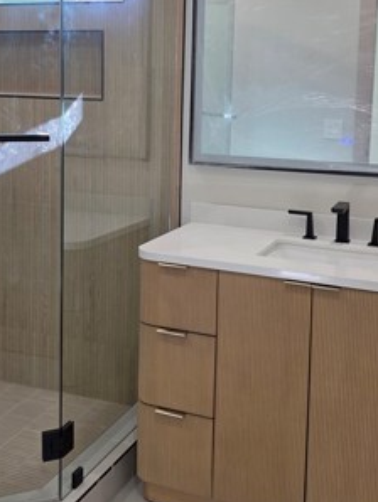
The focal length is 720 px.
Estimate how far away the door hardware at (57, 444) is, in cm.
220.5
